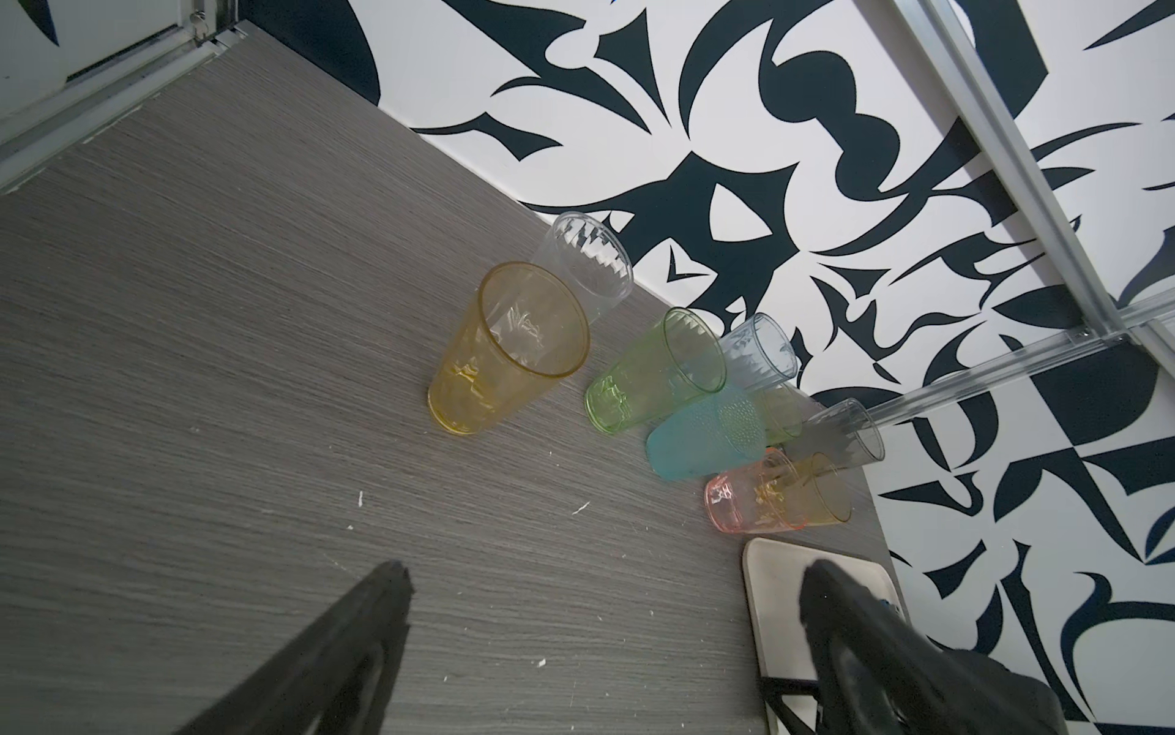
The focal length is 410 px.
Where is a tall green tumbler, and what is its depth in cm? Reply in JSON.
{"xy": [671, 369], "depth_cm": 34.7}
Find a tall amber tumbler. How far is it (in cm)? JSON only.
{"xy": [496, 371], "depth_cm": 26.0}
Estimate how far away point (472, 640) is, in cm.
28.9
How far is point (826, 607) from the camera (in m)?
0.089
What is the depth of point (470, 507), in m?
0.328
